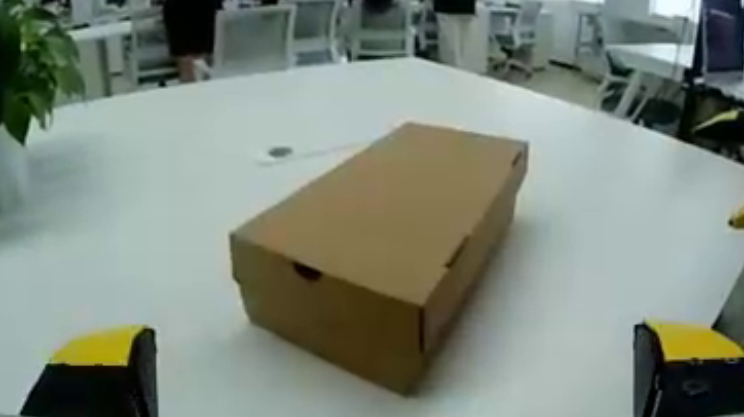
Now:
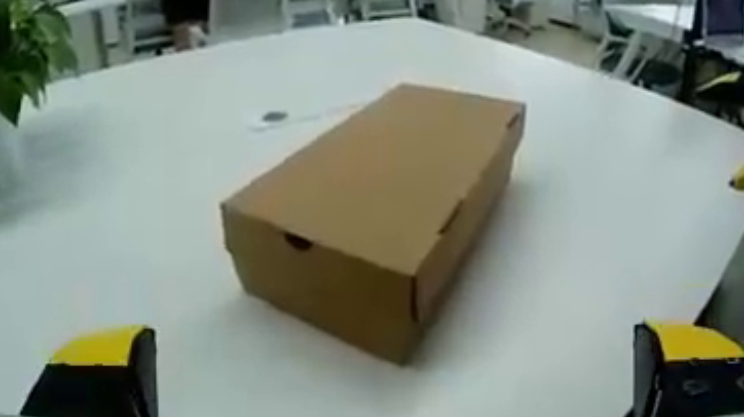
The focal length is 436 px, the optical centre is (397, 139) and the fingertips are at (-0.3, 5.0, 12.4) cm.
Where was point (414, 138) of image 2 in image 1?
[420, 175]
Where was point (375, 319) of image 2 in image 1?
[381, 352]
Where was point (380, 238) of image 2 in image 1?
[388, 270]
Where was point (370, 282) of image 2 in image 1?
[377, 315]
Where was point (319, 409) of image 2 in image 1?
out of view
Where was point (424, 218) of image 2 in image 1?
[431, 252]
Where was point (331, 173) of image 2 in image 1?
[340, 207]
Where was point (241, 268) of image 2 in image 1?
[248, 299]
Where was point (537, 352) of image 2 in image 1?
[540, 384]
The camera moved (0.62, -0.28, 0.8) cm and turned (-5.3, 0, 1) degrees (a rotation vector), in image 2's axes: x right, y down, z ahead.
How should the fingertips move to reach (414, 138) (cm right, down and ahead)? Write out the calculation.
Same point in image 1: (420, 175)
Lens distortion: small
With the camera's turn undone = (420, 175) rotated by (5.3, 0, -1) degrees = (420, 134)
Shift in x = 420 - 414 = 6 px, too small to triangulate
Depth by eye ≈ 38.7 cm
Right of the camera = (x - centre x) * depth / focal length = (414 - 397) * 38.7 / 436 = 1.5 cm
Down from the camera = (y - centre y) * depth / focal length = (138 - 139) * 38.7 / 436 = -0.1 cm
From the fingertips = (right, down, depth) - fingertips = (1.5, -0.1, 38.7) - (-0.3, 5.0, 12.4) = (1.8, -5.1, 26.3) cm
Between the fingers? no
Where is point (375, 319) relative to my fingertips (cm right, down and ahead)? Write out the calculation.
Same point in image 1: (381, 352)
Lens distortion: too large to triangulate
Depth by eye ≈ 26.4 cm
Right of the camera ≈ -1.5 cm
Down from the camera ≈ 11.6 cm
From the fingertips = (right, down, depth) - fingertips = (-1.5, 11.6, 26.4) - (-0.3, 5.0, 12.4) = (-1.2, 6.6, 14.0) cm
Between the fingers? no
